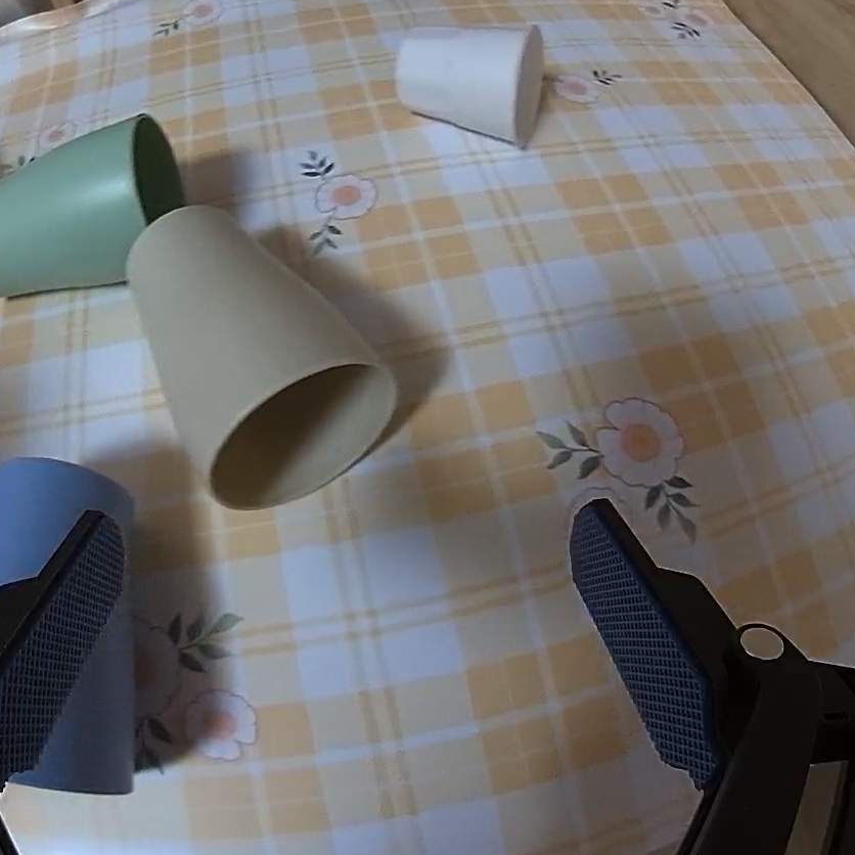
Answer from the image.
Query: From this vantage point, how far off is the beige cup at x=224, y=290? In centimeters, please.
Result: 20.7 cm.
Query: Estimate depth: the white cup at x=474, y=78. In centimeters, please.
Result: I'd estimate 28.4 cm.
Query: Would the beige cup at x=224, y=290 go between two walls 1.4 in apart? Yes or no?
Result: no
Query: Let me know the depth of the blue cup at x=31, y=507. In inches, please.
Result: Approximately 7.2 in.
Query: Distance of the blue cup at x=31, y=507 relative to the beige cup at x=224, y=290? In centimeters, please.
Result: Roughly 9.6 cm.
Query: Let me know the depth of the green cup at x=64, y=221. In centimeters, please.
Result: I'd estimate 24.1 cm.
